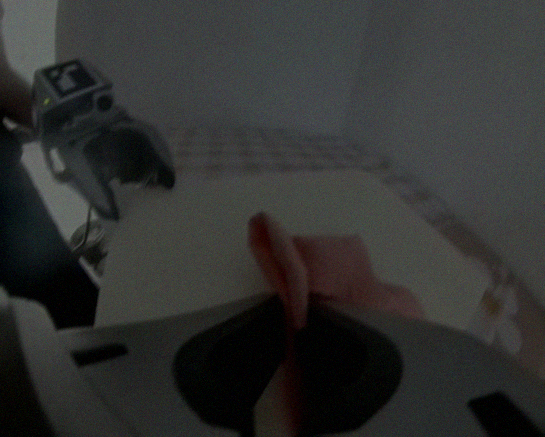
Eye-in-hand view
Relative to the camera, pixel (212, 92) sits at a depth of 53.9 cm.
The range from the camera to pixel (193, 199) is 19.0 cm.
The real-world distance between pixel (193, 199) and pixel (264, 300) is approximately 13.7 cm.
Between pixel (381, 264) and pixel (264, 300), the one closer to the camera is pixel (264, 300).
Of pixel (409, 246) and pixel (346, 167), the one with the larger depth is pixel (346, 167).
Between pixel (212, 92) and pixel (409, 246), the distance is 68.5 cm.
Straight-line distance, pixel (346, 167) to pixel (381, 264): 36.1 cm.
